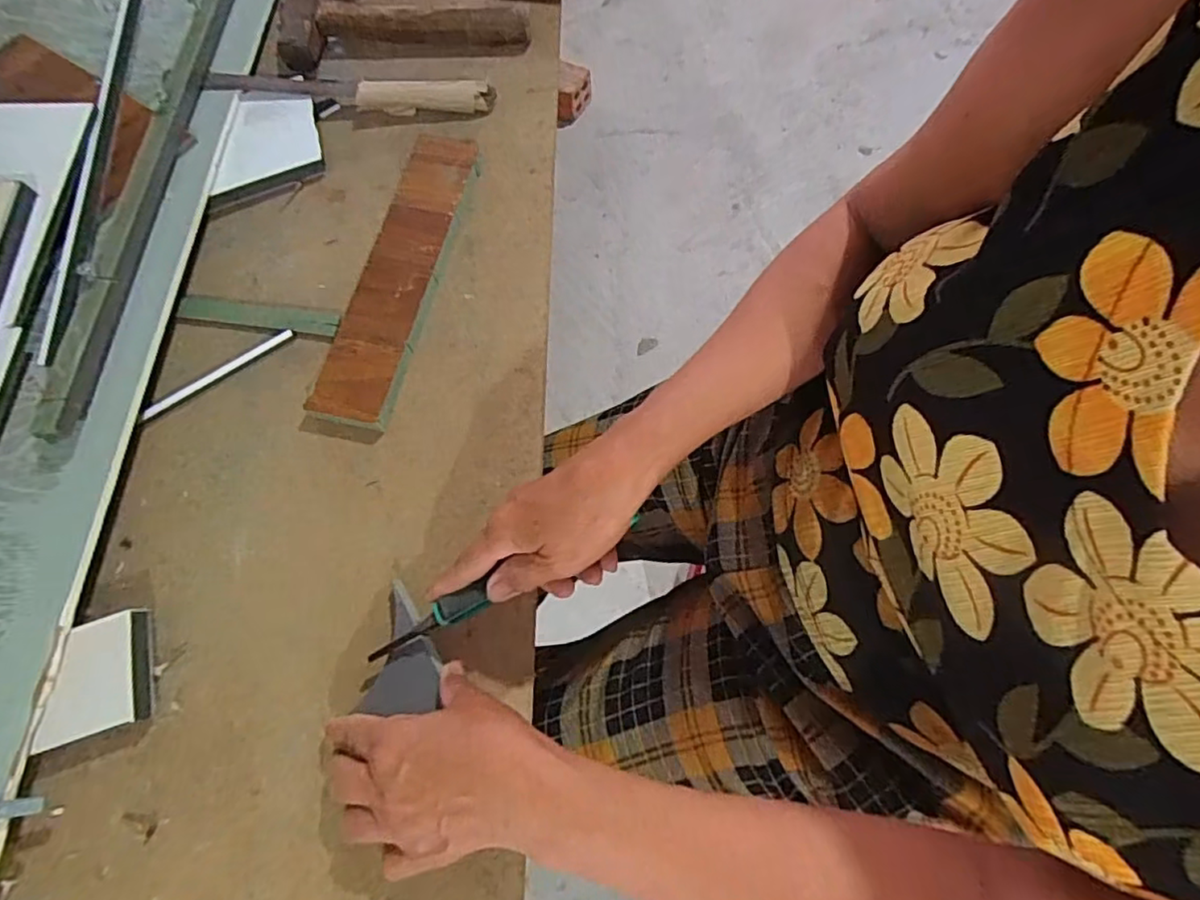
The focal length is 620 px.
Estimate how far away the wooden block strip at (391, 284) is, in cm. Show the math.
Endpoints: (456, 138), (338, 429)
True span ≈ 26.0 cm
Span in the image = sqrt((456 - 338)^2 + (429 - 138)^2) = 314 px
Depth = focal length * true span / span in the image = 620 * 26.0 / 314 = 51.3 cm
